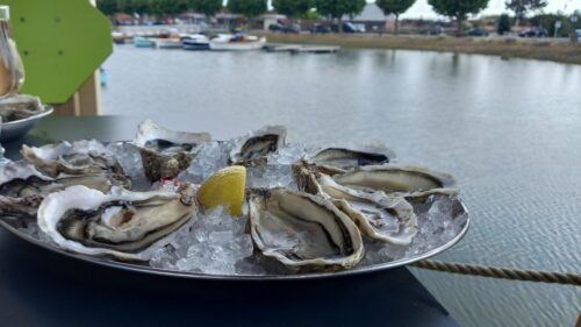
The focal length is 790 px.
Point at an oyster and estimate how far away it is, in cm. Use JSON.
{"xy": [115, 220], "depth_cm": 54.3}
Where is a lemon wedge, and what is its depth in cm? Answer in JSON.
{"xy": [224, 189], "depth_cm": 57.3}
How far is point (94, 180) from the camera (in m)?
0.629
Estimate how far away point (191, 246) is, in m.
0.524
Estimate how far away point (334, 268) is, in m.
0.498
